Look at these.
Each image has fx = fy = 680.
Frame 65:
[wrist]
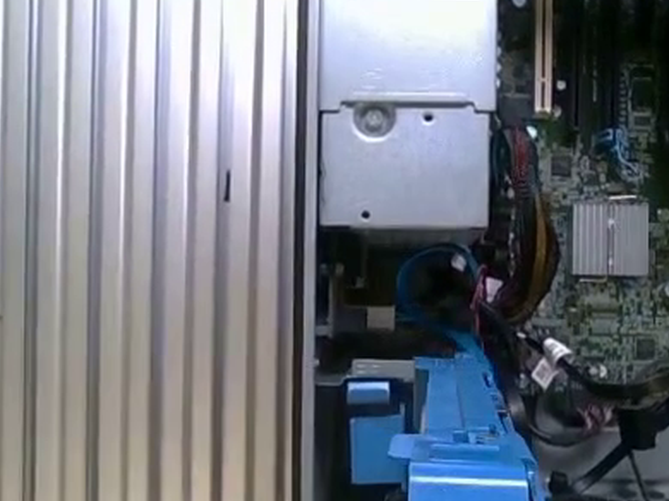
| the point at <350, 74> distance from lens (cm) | 25.5 |
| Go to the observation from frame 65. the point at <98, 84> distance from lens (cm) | 44.2 |
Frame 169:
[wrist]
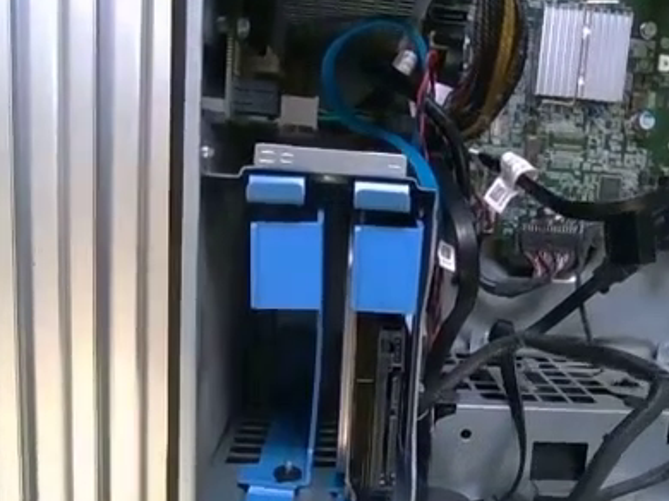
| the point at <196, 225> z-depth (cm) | 18.8 |
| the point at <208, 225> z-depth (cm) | 20.0 |
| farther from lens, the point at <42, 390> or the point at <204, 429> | point at <42, 390> |
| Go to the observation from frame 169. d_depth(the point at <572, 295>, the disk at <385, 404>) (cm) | 11.0 |
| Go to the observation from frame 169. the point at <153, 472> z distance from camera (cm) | 37.0 |
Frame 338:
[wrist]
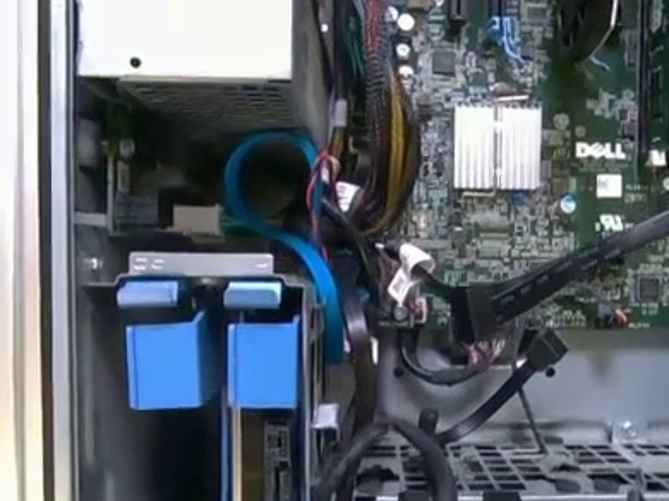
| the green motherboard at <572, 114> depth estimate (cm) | 34.1 |
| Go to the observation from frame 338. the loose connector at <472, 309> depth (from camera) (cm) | 33.2 |
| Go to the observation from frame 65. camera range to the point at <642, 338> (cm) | 37.6 |
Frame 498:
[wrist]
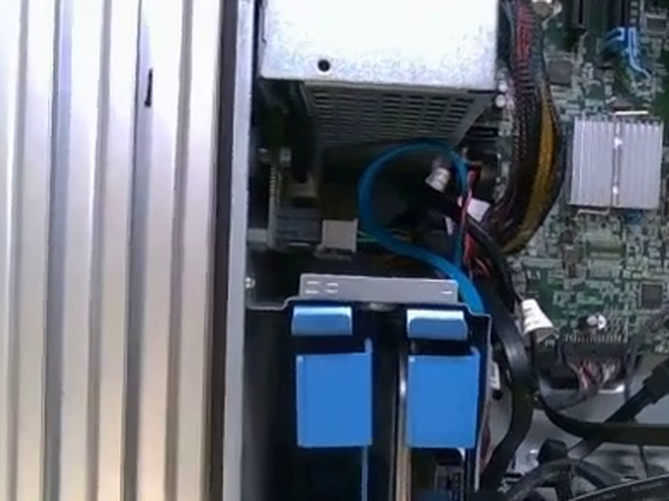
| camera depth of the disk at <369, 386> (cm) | 18.7 |
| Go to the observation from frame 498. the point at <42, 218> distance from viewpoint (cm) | 34.8 |
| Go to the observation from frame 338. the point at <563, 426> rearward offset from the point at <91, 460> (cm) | 12.3 |
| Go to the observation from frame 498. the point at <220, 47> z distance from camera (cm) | 35.2 |
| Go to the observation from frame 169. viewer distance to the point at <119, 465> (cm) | 37.0 |
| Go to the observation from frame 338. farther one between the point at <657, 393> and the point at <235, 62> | point at <657, 393> |
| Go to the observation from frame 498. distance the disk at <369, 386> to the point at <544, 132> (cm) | 12.1 |
